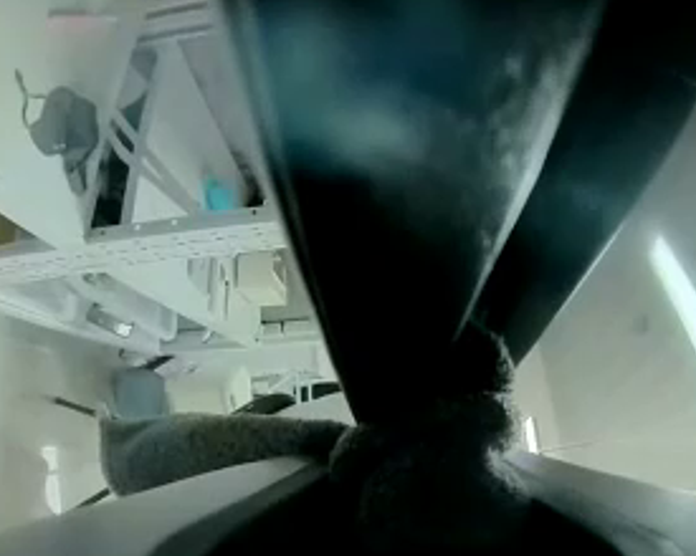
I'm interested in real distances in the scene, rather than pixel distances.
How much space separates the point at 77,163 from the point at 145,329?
0.568m

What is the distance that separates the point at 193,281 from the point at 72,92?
549 mm

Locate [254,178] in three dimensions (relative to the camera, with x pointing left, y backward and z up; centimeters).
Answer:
(40.0, -159.5, 41.8)

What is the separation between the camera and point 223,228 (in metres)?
0.555

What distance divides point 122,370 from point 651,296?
3.079m

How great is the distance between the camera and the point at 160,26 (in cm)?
80.9

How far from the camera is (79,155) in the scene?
51.8 cm

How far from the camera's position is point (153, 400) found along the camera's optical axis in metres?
1.422

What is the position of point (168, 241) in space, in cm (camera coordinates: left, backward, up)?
(27.6, -57.3, 5.5)

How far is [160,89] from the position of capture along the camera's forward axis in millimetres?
828

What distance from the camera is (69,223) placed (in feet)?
1.764

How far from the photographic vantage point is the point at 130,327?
96.1 centimetres

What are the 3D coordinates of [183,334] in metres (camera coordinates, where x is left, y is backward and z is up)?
(0.730, -1.664, -0.251)

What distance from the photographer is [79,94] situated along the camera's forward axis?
1.706 feet

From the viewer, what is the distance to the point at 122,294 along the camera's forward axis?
2.885 feet

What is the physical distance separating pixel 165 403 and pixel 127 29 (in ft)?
4.273
